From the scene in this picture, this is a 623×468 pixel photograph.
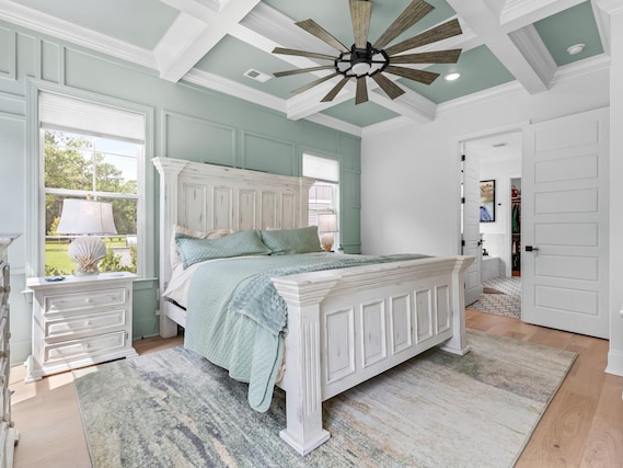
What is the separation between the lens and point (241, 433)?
1.70 meters

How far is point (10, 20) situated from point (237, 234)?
97.8 inches

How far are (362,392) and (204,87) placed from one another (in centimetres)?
347

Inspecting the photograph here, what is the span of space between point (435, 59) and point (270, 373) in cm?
238

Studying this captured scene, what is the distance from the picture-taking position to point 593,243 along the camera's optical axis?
11.1 feet

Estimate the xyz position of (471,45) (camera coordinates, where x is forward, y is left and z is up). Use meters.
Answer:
(2.90, -1.40, 1.66)

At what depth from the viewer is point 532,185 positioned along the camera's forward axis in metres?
3.74

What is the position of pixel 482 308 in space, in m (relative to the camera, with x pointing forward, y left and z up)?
(4.53, -2.34, -1.02)

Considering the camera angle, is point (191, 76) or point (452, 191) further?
point (452, 191)

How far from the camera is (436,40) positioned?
7.09 feet

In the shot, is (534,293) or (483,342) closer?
(483,342)

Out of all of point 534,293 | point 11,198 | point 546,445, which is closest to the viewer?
point 546,445

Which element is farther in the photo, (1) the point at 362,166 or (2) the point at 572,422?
(1) the point at 362,166

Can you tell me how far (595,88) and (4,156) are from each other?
5.55 metres

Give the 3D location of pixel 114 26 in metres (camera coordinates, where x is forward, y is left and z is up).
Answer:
(2.74, 1.72, 1.80)

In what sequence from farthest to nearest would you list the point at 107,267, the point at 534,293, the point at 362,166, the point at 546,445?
the point at 362,166 > the point at 534,293 > the point at 107,267 > the point at 546,445

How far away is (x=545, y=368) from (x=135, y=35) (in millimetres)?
4471

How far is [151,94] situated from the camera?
128 inches

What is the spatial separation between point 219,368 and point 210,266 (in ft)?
2.60

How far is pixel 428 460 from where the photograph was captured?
154cm

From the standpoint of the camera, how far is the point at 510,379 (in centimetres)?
237

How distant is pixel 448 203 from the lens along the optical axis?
4.64m

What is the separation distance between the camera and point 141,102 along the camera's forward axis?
319 cm
